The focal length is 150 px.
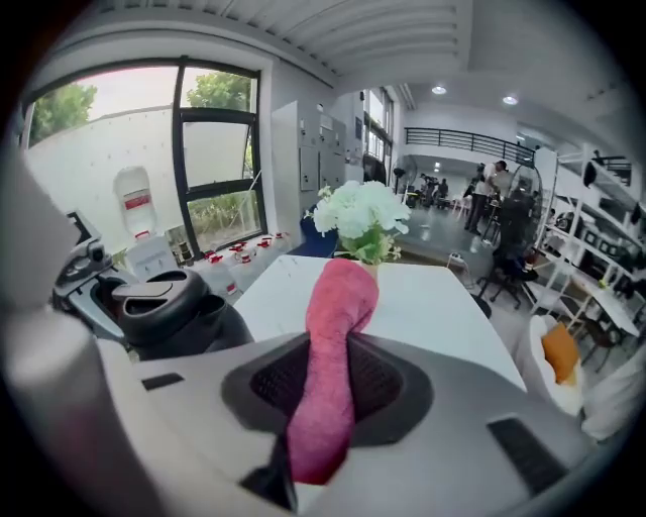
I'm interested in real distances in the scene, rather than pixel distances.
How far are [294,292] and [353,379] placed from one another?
1.188 ft

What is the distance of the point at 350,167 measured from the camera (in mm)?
2026

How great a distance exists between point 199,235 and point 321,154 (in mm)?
1647

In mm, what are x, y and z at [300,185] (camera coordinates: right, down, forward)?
(-292, -712, 1437)

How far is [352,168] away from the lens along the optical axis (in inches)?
81.37

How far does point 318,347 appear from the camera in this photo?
0.09 m

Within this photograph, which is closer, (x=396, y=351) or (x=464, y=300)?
(x=396, y=351)

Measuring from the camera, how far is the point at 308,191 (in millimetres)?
1548

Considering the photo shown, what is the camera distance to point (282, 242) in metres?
1.62

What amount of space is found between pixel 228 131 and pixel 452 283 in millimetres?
2378

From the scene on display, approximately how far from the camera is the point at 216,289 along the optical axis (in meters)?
1.19

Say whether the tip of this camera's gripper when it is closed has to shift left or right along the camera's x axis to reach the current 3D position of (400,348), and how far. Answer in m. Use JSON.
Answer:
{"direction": "right", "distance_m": 0.045}

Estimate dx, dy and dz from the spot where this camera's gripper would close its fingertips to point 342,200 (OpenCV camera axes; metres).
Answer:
(0.028, -0.138, 0.119)

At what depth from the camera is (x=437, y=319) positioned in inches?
12.52

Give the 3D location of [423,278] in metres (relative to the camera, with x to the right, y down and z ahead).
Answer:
(0.326, 0.077, 0.476)

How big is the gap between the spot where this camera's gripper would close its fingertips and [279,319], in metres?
0.27

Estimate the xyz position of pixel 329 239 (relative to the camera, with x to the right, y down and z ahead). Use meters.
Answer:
(0.003, -0.161, 1.499)

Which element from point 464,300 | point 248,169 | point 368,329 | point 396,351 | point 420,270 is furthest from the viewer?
point 248,169

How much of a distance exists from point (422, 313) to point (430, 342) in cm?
8.8

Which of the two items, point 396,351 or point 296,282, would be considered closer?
point 396,351

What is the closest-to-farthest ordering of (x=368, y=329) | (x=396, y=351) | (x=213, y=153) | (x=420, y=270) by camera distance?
(x=396, y=351) < (x=368, y=329) < (x=420, y=270) < (x=213, y=153)

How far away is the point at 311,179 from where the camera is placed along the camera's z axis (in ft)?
5.00

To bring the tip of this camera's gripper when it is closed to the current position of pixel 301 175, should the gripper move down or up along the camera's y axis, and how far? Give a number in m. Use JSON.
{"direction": "up", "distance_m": 0.862}

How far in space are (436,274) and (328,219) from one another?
490 mm

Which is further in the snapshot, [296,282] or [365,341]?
[296,282]

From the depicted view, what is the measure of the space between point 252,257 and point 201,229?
2.894 ft

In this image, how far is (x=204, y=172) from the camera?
49.23 inches
